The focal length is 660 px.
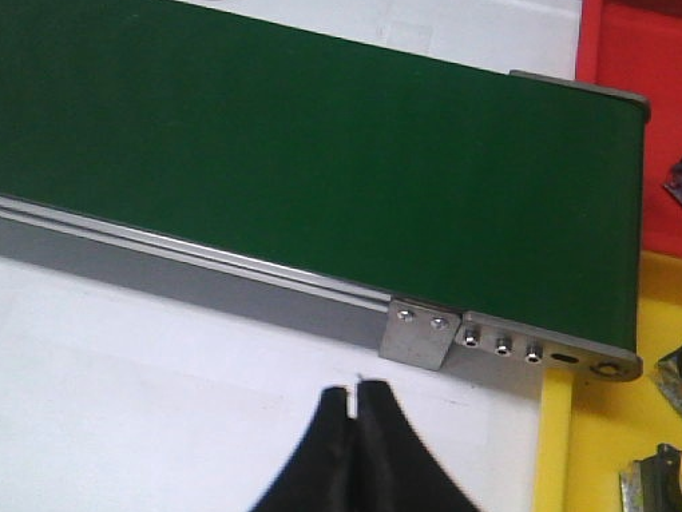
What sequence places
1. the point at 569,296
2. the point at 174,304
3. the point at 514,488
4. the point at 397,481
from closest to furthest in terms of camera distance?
the point at 397,481 → the point at 569,296 → the point at 514,488 → the point at 174,304

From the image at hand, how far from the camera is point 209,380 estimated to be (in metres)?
0.344

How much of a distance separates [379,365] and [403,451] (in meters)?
0.267

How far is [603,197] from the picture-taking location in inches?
12.78

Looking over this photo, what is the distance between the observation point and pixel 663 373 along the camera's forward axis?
13.40 inches

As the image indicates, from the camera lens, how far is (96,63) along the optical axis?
0.353 m

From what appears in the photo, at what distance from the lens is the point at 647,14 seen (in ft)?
1.614

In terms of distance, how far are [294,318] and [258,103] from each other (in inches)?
4.61

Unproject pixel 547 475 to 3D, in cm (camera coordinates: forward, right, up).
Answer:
(30.1, 9.4, -10.0)

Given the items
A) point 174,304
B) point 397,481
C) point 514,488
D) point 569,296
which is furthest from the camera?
point 174,304

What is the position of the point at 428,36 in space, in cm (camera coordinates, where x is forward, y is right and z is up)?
(47.8, 6.4, 15.9)

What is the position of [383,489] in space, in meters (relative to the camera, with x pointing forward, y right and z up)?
(0.080, 0.005, -0.028)

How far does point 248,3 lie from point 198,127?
192mm

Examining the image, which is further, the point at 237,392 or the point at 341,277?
the point at 237,392

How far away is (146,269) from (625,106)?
278mm

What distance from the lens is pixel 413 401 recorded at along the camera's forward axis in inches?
13.50

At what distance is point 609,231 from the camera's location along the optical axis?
0.315m

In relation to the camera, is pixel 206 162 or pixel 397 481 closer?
pixel 397 481

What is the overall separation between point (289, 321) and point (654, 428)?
0.647 feet

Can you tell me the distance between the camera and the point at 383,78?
1.173 feet

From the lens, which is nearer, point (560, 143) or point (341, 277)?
point (341, 277)

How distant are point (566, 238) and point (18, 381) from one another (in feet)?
0.924

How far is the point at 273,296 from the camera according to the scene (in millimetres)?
369
